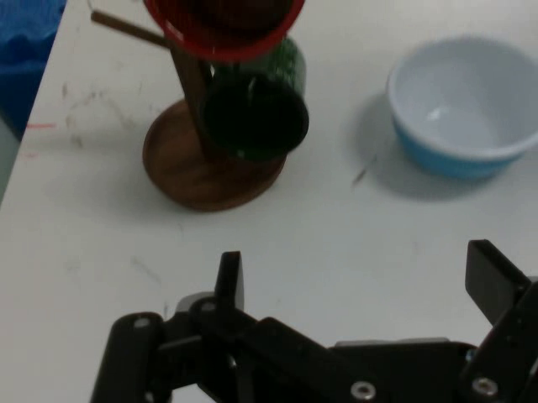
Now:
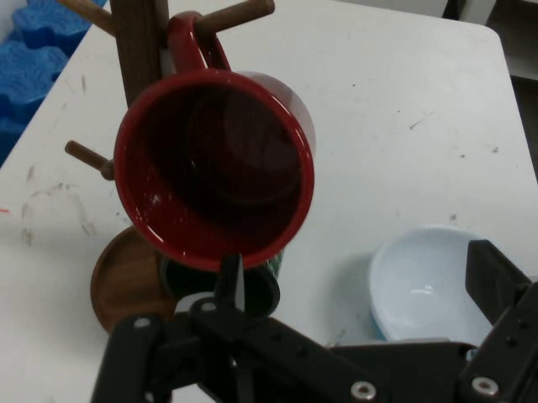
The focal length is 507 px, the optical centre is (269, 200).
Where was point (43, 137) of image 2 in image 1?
[66, 59]
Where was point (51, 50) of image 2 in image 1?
out of view
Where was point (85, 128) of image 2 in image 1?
[101, 43]
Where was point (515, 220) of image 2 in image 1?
[523, 34]
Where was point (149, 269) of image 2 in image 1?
[189, 141]
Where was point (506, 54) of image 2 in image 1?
out of view
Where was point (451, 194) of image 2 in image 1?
[458, 25]
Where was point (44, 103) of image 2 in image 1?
[59, 31]
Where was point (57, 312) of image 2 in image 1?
[120, 193]
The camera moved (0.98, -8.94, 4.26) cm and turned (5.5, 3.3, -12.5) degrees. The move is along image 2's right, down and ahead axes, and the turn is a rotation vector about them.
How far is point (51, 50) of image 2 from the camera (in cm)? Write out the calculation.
Same point in image 1: out of view, so can't triangulate
Estimated depth ~ 69.4 cm
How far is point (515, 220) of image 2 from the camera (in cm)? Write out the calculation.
Same point in image 1: (523, 34)
Lens distortion: small
Without the rotation = (523, 34) rotated by (-5.5, -3.3, 12.5) degrees = (506, 142)
Disparity in y = 142 - 220 = -78 px
Pixels from centre = 142 - 200 = -58 px
Depth = (focal length * move down - pixels from centre * move ahead) / disparity = (507 * (-8.94) - (-58) * 4.26) / (-78) = (-4532.58 - (-247.08)) / (-78) = -4285.5 / (-78) = 54.9 cm
